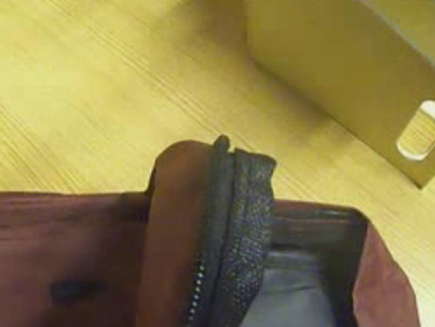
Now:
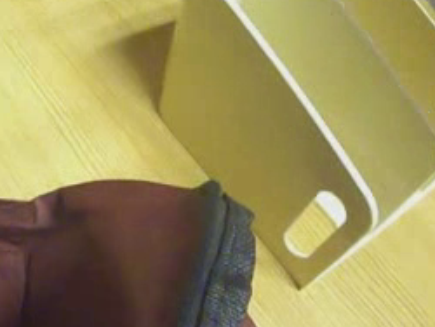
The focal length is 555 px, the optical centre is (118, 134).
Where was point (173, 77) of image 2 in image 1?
[256, 17]
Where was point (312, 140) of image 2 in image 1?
[401, 51]
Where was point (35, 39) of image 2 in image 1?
[109, 14]
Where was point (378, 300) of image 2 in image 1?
out of view
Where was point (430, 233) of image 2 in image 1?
out of view
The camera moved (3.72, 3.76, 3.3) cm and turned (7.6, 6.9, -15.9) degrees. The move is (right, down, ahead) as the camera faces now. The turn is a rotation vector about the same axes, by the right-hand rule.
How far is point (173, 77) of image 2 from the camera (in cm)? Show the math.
In image 1: (256, 17)
Lens distortion: too large to triangulate
Depth by eye ≈ 46.3 cm
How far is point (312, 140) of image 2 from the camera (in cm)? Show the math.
In image 1: (401, 51)
Lens distortion: too large to triangulate
Depth by eye ≈ 33.4 cm
